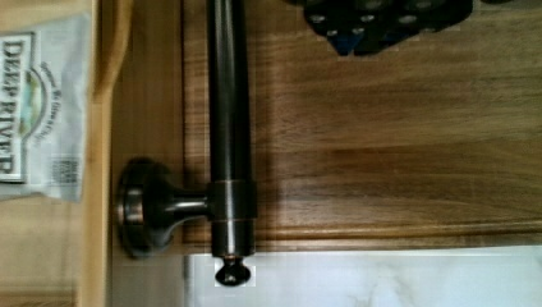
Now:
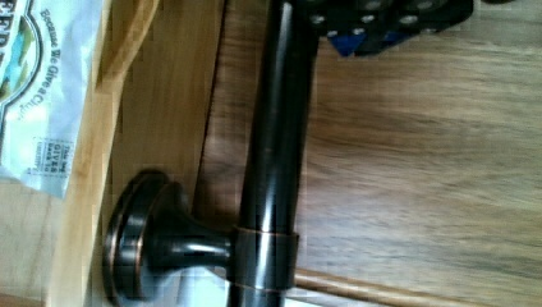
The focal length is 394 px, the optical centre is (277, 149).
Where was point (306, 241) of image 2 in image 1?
hidden
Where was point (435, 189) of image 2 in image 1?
hidden
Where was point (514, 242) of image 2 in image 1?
[304, 176]
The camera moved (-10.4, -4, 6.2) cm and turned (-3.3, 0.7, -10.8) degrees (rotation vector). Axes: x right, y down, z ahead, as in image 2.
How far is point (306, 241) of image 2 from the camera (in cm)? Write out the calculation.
In image 1: hidden, so can't triangulate
Estimated depth ≈ 20.6 cm
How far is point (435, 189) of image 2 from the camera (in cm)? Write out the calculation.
In image 1: hidden, so can't triangulate
Estimated depth ≈ 20.1 cm
